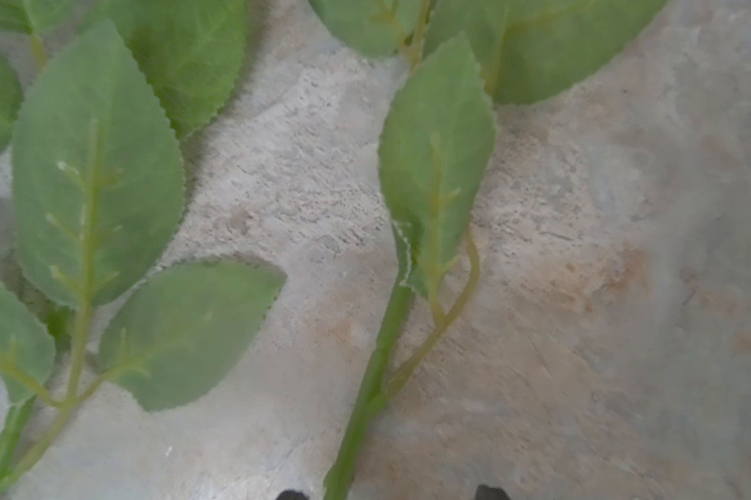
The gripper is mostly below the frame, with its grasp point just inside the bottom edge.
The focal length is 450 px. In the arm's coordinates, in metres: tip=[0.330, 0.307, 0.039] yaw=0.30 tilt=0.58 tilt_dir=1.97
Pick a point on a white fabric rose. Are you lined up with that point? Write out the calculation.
White fabric rose: pixel (377, 359)
Going straight down, the gripper lands at: (402, 456)
Gap right in the image ≈ -0.007 m
Gap up in the image ≈ 0.024 m
Image right, in the arm's axes = (cos(yaw), sin(yaw)) = (cos(0.30), sin(0.30)) = (0.955, 0.296)
Image up, in the arm's axes = (-sin(yaw), cos(yaw)) = (-0.296, 0.955)
Move = gap right * image right + gap up * image up = -0.007 * (0.955, 0.296) + 0.024 * (-0.296, 0.955) = (-0.014, 0.021) m
Target = tip + move = (0.330, 0.307) + (-0.014, 0.021) = (0.316, 0.328) m
Length of the move = sqrt((-0.014)^2 + 0.021^2) = 0.025 m
Lined up (within 0.02 m)? 0.025 >= 0.02, so no
